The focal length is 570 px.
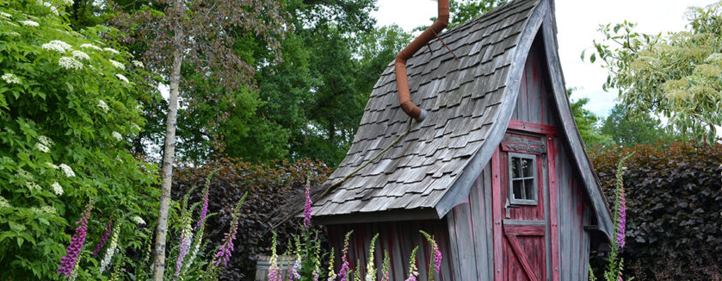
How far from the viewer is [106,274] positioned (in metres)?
6.39

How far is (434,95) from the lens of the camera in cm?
749

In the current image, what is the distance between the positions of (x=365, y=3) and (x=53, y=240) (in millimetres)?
19332

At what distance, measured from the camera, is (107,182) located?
569 centimetres

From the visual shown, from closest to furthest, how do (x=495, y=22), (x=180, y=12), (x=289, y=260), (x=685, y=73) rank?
(x=289, y=260) → (x=180, y=12) → (x=495, y=22) → (x=685, y=73)

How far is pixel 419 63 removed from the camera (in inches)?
340

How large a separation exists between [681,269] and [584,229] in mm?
1401

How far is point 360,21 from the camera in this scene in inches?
908

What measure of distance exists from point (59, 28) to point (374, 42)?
930 inches

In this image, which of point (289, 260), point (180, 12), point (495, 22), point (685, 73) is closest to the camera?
point (289, 260)

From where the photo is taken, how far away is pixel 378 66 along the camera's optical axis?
2336cm

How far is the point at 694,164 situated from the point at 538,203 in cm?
236

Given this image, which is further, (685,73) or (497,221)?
(685,73)

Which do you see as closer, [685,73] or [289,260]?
[289,260]

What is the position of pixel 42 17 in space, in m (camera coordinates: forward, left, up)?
(5.89, 3.30, 1.27)

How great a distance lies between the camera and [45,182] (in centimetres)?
479

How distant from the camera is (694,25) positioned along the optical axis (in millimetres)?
12835

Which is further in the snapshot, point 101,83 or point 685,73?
point 685,73

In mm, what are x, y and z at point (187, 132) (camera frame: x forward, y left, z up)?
(17601, 5399, 255)

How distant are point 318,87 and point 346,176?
51.8ft

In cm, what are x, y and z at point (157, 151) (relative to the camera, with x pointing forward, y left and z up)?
(1866, 671, -35)

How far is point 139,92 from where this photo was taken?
6448 millimetres

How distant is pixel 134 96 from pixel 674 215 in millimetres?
6990
